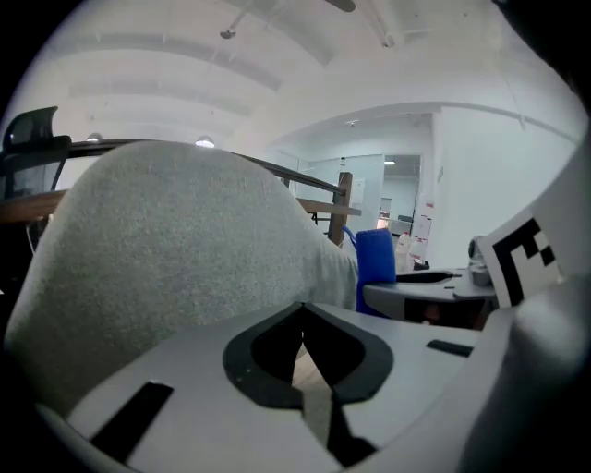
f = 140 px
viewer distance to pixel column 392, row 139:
245.8 centimeters
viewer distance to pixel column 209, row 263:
14.4 centimeters
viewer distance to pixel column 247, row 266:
17.4 centimeters
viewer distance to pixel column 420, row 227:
191.1 centimeters
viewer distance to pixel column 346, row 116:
160.2 centimeters
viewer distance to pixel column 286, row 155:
386.6 centimeters
